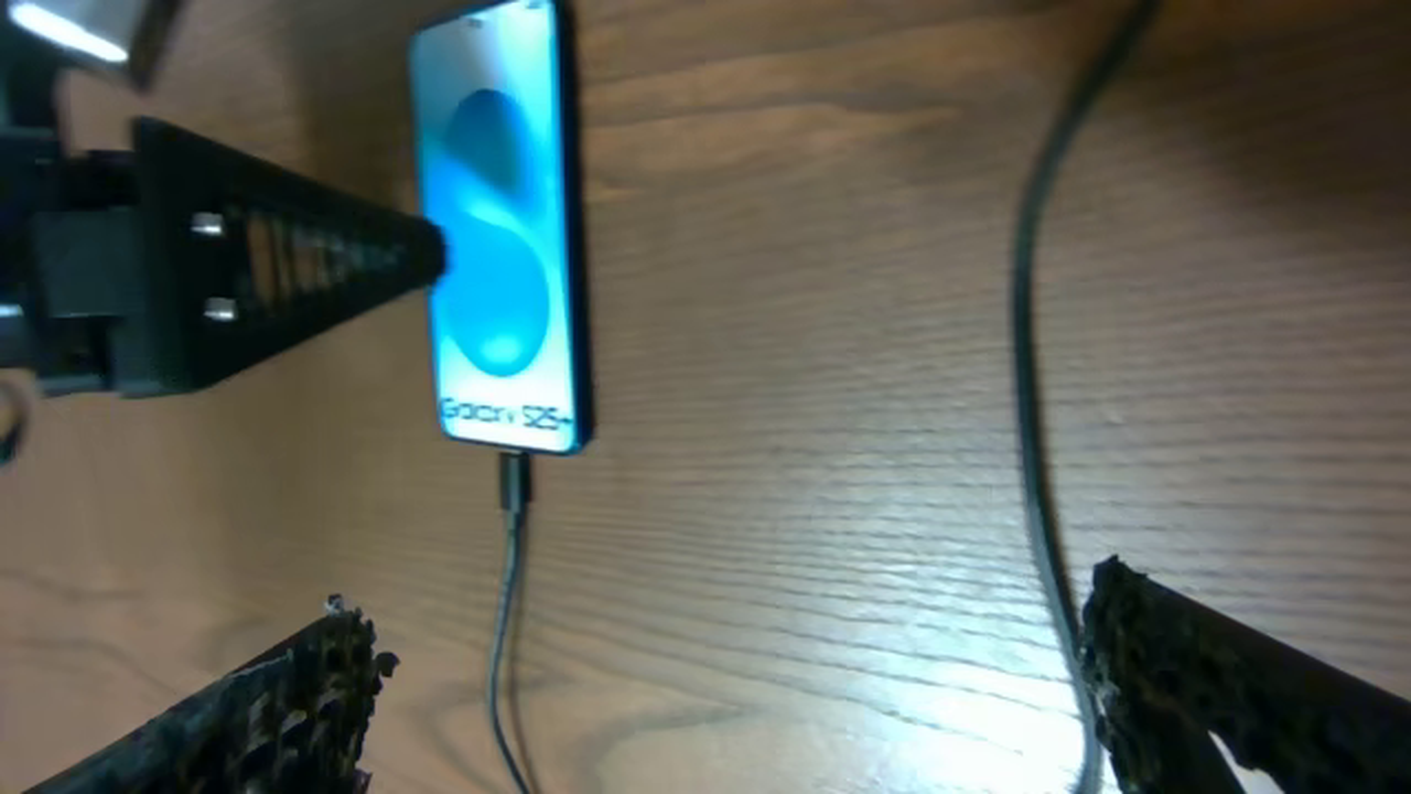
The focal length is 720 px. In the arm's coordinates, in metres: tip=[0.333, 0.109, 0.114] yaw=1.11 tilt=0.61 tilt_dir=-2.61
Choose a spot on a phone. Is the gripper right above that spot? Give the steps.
Phone: at (492, 56)
Where the gripper would land: (923, 477)
Error right in the picture ≈ -0.146 m
Error up in the picture ≈ 0.133 m
Picture right, in the arm's axes = (cos(yaw), sin(yaw)) = (cos(1.11), sin(1.11)) = (0.445, 0.896)
Picture up, in the arm's axes = (-sin(yaw), cos(yaw)) = (-0.896, 0.445)
Move = error right × picture right + error up × picture up = -0.146 × (0.445, 0.896) + 0.133 × (-0.896, 0.445) = (-0.184, -0.072) m
Target = tip + move = (0.333, 0.109) + (-0.184, -0.072) = (0.149, 0.037) m
Distance to move = √((-0.184)² + (-0.072)²) = 0.198 m
Lined up (within 0.02 m)? 0.198 ≥ 0.02, so no
